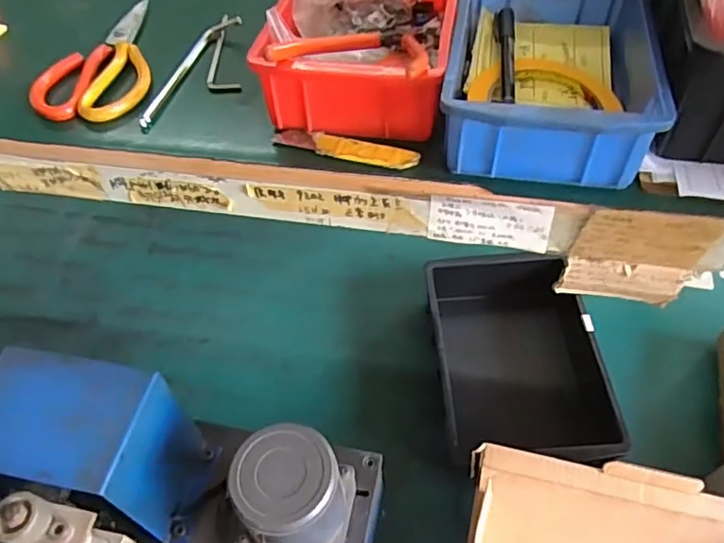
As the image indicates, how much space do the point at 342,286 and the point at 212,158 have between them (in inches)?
20.53

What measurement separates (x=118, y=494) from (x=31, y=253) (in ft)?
2.226

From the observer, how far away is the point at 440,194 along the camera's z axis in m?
0.390

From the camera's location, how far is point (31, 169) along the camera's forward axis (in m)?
0.463

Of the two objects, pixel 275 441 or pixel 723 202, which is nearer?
pixel 723 202

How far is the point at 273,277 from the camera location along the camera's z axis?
0.938 meters

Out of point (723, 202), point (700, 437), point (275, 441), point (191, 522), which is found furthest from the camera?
point (700, 437)

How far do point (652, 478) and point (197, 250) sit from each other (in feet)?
2.420

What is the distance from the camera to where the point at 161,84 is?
47.0 centimetres

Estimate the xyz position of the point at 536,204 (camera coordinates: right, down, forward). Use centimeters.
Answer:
(11.6, -4.4, 38.1)

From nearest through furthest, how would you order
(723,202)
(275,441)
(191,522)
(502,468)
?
(723,202), (275,441), (191,522), (502,468)

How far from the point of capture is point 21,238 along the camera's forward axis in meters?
0.959

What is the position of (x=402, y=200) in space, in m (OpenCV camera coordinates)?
(0.029, -0.051, 0.407)

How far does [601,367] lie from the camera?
0.699m

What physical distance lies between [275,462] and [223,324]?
50.7 cm

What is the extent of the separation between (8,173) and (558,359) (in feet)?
2.204

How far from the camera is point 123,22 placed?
0.527 m

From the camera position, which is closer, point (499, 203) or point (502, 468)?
point (499, 203)

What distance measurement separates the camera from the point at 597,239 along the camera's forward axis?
39.3 cm

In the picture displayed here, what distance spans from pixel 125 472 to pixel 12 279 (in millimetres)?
646

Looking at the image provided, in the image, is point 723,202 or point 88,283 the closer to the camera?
point 723,202

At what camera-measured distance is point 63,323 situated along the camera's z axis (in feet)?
2.798

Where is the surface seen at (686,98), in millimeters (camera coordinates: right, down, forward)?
(193, -103, 342)
